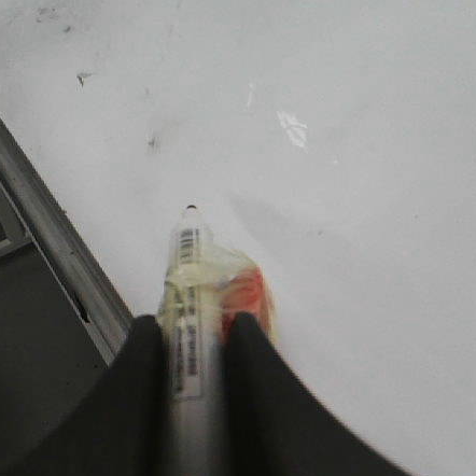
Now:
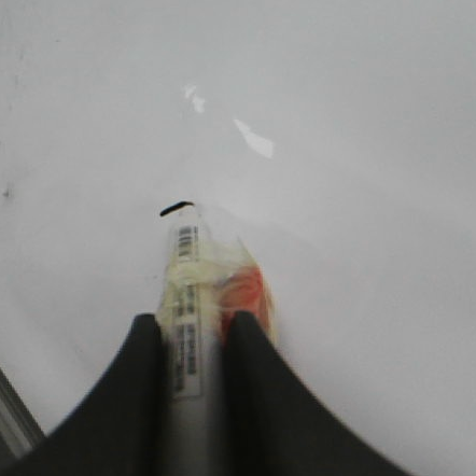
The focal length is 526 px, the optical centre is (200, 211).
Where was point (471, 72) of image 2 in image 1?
out of view
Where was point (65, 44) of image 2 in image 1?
out of view
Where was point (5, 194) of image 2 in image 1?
[151, 143]
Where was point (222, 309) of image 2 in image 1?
moved
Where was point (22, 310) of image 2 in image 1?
[160, 258]
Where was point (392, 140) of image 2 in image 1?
out of view
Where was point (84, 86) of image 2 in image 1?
[249, 34]
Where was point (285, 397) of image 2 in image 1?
on the gripper
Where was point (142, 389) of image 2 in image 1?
on the gripper
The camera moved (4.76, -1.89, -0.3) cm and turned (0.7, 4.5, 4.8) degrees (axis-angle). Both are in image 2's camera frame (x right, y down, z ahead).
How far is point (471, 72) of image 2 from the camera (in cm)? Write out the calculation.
Same point in image 1: out of view, so can't triangulate
Estimated depth ~ 14.8 cm
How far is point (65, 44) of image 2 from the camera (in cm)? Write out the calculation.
Same point in image 1: out of view, so can't triangulate
Estimated depth ~ 23.9 cm
